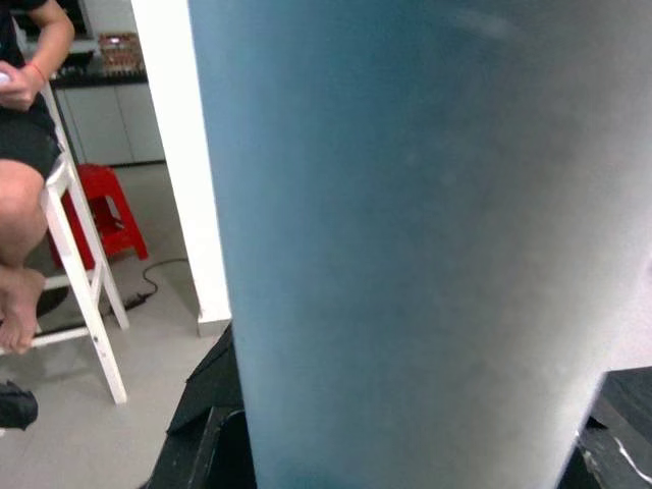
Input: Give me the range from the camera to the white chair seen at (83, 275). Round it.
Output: Around 41 in.
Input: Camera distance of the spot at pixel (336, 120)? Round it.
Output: Depth: 2 in.
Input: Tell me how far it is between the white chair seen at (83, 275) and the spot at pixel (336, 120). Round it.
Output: About 46 in apart.
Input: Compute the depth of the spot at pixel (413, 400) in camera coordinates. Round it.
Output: 2 in or so.
